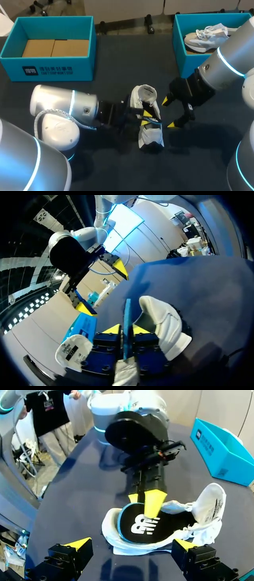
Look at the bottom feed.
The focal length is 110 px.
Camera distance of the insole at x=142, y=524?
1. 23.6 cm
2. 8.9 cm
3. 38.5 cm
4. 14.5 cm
4
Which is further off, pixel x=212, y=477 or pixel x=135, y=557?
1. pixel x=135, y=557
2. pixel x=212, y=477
2
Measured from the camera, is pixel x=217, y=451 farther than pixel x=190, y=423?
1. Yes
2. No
2
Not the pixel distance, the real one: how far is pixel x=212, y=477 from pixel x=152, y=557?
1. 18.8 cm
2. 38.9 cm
2
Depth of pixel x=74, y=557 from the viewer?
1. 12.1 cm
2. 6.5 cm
2
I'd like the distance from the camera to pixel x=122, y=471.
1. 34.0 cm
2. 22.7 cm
2
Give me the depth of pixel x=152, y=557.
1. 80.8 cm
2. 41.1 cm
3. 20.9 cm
3
